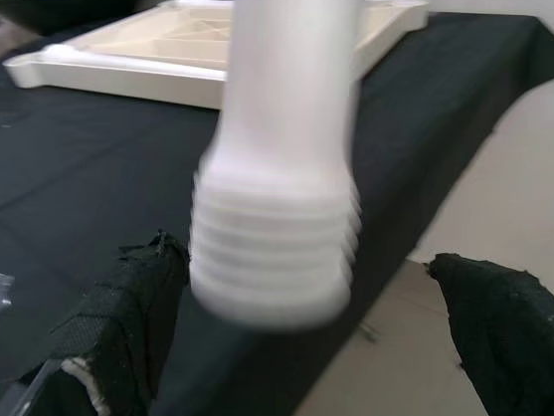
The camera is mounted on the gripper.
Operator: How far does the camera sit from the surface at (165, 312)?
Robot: 8.7 centimeters
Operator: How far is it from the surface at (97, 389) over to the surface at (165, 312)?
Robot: 2.7 centimeters
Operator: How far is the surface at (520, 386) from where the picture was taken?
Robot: 7.0 centimeters
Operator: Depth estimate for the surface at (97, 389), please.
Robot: 6.1 centimeters
